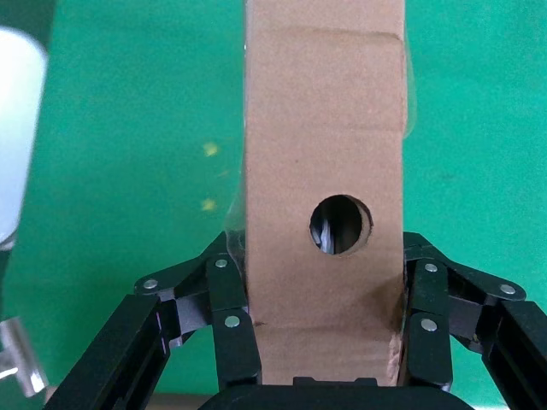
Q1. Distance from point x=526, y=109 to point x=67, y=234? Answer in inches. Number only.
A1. 21.9

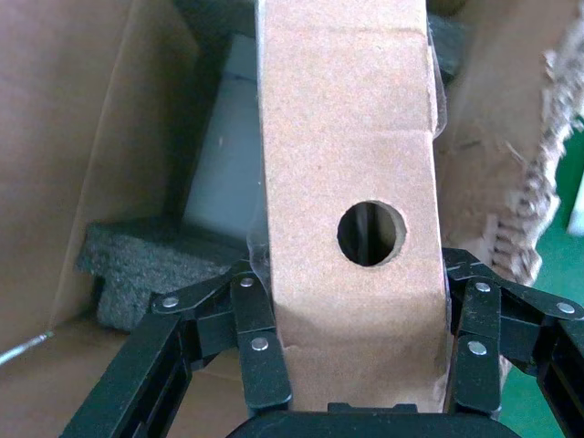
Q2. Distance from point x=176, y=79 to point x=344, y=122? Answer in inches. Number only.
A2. 14.4

